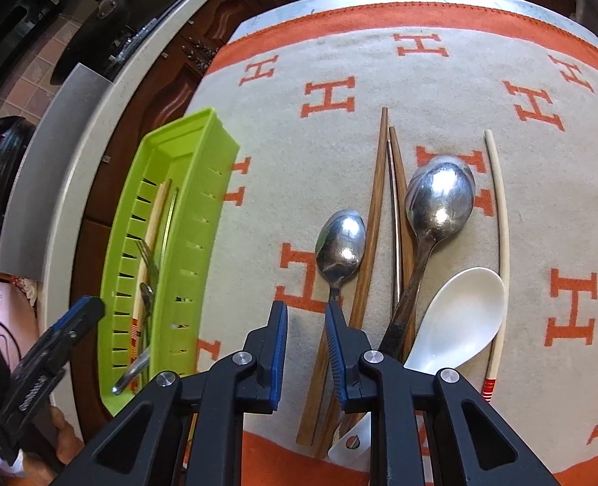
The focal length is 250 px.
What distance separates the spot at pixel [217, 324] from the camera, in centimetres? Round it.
about 18 centimetres
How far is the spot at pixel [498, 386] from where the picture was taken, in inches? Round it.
about 4 inches
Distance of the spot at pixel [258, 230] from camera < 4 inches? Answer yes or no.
no
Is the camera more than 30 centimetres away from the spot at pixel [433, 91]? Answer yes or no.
no
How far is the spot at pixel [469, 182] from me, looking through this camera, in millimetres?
about 116 millimetres
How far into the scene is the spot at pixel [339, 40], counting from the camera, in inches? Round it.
about 8 inches
